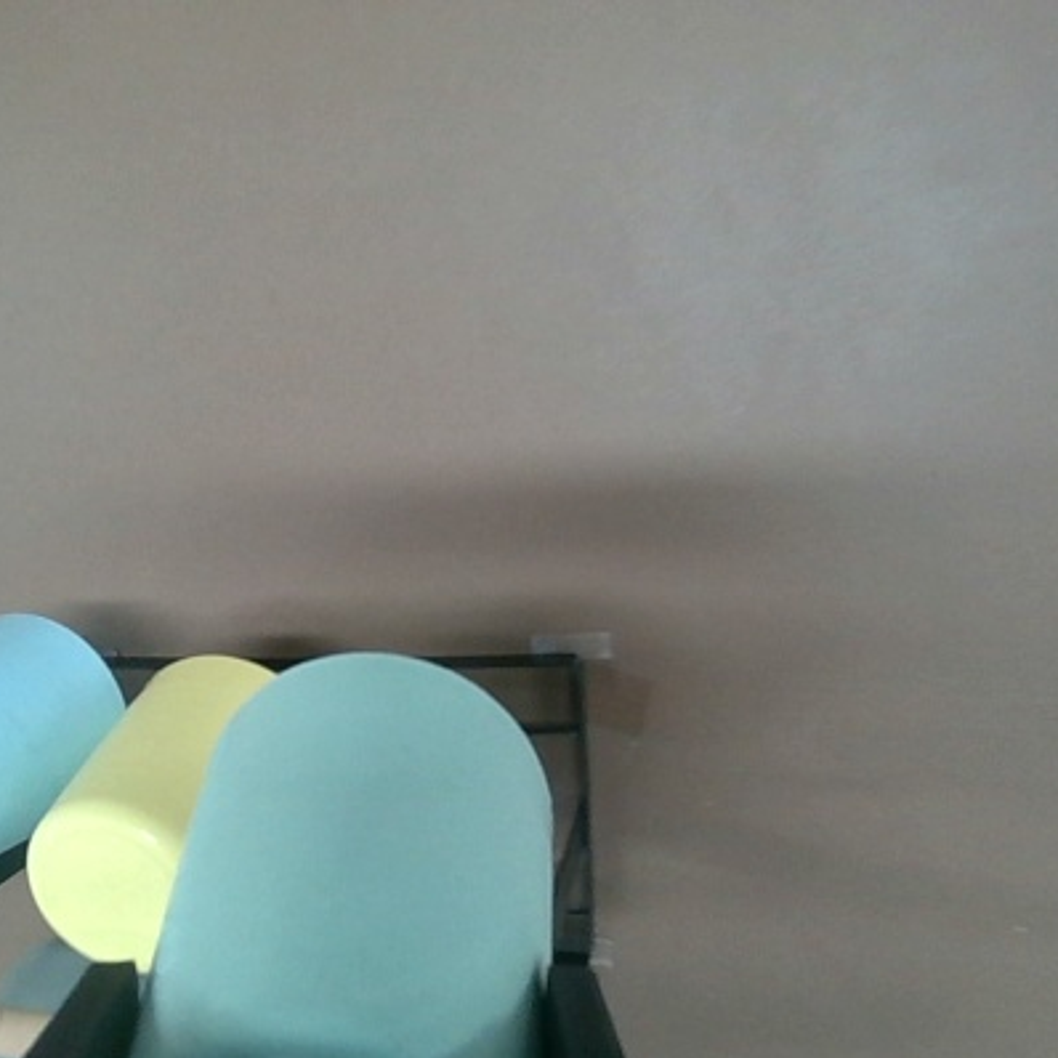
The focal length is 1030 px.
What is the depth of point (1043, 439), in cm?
33.4
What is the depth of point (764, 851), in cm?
39.7
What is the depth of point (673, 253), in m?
0.347
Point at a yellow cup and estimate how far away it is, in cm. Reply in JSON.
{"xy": [105, 851], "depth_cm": 27.7}
